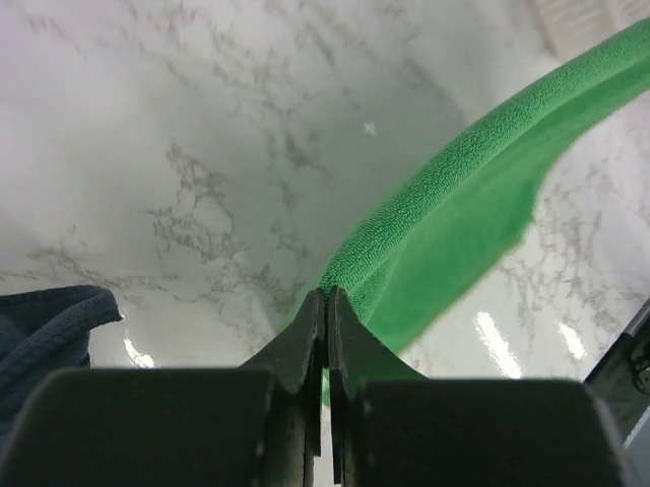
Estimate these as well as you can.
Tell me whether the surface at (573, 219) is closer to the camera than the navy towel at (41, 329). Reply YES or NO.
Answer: NO
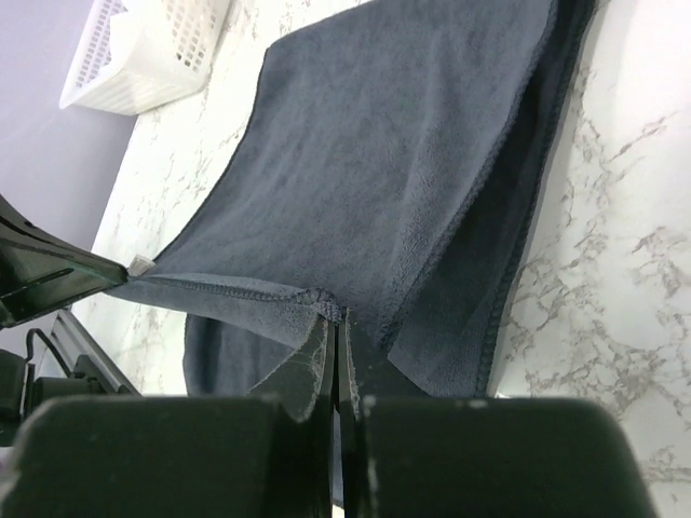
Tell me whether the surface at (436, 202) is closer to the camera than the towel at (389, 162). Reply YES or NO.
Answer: YES
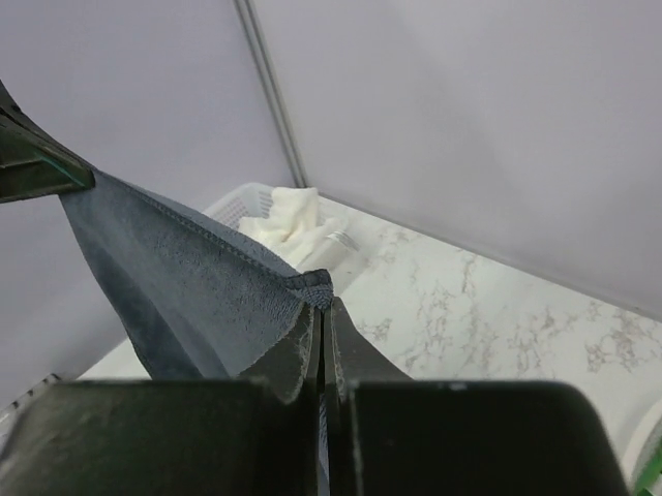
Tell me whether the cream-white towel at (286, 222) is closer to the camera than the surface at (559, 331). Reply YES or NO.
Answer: NO
